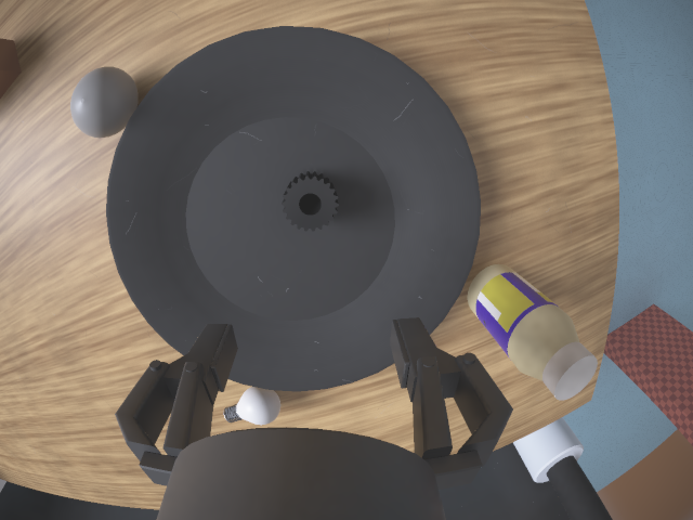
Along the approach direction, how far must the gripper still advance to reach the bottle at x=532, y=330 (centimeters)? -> 1.1 cm
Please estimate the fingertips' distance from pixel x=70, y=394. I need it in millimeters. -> 320 mm
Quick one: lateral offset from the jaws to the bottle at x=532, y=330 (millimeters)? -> right: 116 mm
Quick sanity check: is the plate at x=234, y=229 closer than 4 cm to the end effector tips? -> no
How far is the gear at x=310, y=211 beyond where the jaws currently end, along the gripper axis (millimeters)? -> 63 mm
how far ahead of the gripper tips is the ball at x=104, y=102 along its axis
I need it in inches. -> 1.7 in
